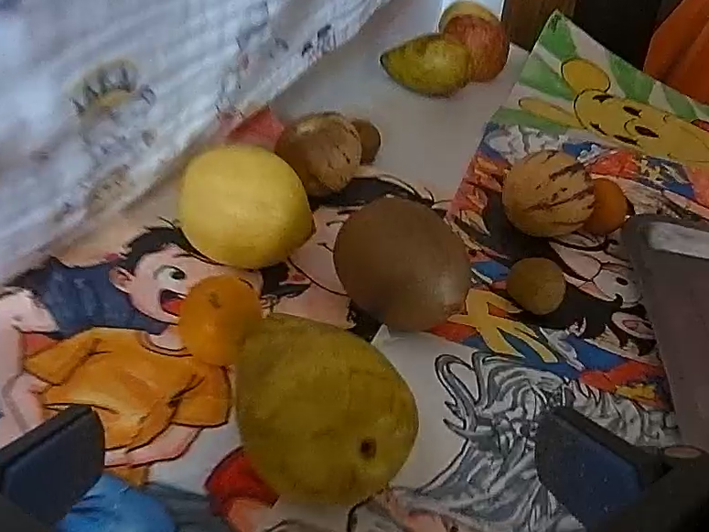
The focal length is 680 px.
The true width of the yellow fruit near x=326, y=411 is 2 inches.
The breadth of the brown kiwi near x=402, y=266 is about 2 inches.
Comparing the yellow fruit near x=326, y=411 and the brown kiwi near x=402, y=266, the more distant object is the brown kiwi.
